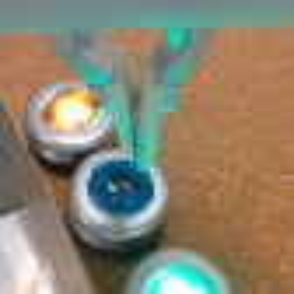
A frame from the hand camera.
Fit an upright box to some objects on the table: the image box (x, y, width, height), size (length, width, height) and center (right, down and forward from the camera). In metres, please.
1. round silver push light: [70, 150, 98, 102], [0.064, 0.062, 0.042], [-0.020, 0.041, 0.255] m
2. round silver push light: [24, 80, 92, 84], [0.063, 0.058, 0.046], [-0.062, -0.014, 0.286] m

